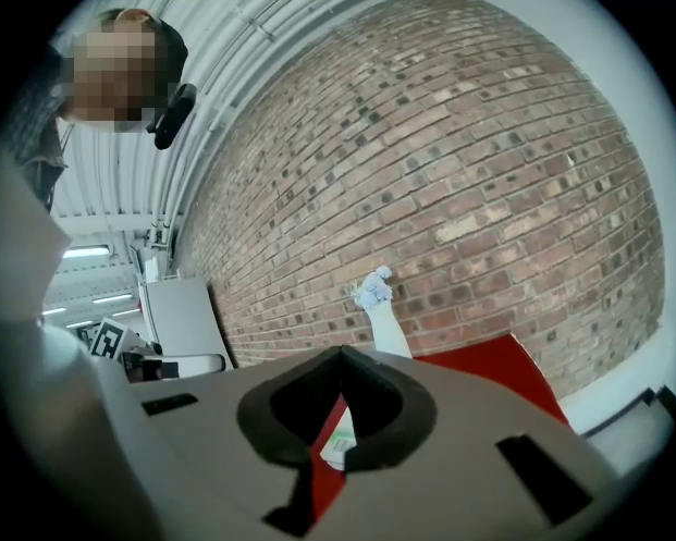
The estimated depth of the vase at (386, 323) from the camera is 416 millimeters.
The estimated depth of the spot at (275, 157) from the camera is 694 millimeters.
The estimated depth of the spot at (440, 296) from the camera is 431 millimeters.
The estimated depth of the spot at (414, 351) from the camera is 484 millimeters.
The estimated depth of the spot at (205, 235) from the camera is 1270 millimeters.
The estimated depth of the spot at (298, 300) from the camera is 718 millimeters.
